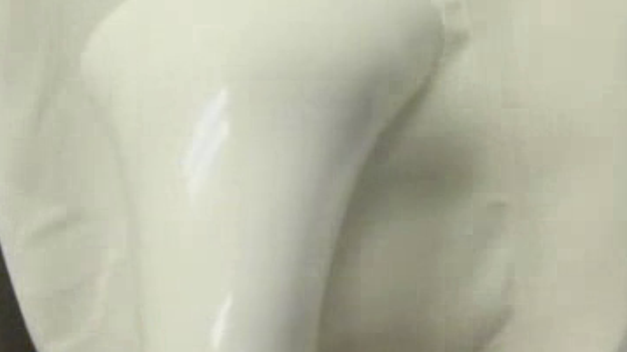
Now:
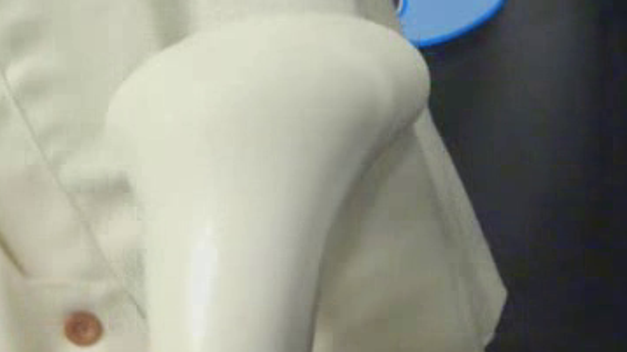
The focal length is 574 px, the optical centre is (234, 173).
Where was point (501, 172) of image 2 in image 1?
out of view
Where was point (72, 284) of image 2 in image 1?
out of view
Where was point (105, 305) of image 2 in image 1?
out of view
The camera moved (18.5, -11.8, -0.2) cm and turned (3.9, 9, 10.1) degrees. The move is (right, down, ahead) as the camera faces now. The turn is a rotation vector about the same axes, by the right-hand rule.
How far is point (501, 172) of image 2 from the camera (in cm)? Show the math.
In image 1: out of view, so can't triangulate
Depth ~ 62.1 cm
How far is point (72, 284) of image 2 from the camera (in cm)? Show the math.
In image 1: out of view, so can't triangulate
Depth ~ 20.2 cm
